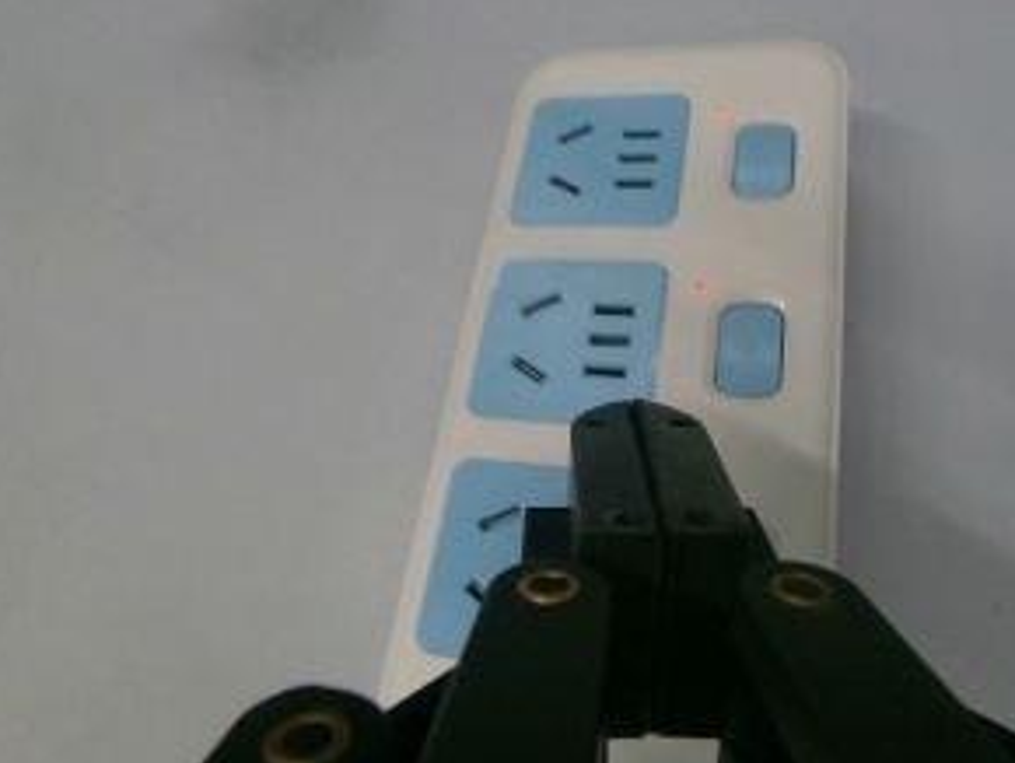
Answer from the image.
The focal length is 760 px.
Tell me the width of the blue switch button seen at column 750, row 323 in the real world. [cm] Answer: Around 1.1 centimeters.
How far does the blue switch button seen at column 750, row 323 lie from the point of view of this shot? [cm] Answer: Around 13.5 centimeters.
